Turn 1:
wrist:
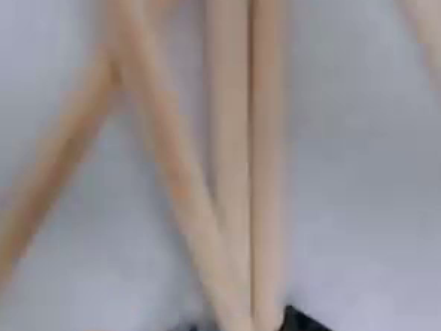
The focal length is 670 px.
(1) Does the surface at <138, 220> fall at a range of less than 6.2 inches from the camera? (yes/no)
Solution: Yes
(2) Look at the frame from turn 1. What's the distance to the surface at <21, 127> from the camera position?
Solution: 4 inches
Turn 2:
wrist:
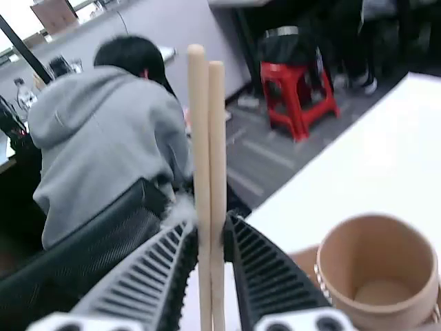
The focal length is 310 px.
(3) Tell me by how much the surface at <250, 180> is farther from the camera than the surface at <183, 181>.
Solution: 32 inches
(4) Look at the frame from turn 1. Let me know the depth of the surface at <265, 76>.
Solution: 4 inches
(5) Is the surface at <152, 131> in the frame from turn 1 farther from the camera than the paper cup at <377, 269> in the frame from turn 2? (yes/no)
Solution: No
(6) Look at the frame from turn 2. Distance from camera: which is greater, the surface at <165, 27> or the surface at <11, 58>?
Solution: The surface at <165, 27>
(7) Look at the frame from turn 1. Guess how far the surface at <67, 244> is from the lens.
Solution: 4 inches
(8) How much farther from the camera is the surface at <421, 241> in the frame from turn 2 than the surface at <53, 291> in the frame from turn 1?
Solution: 4 inches
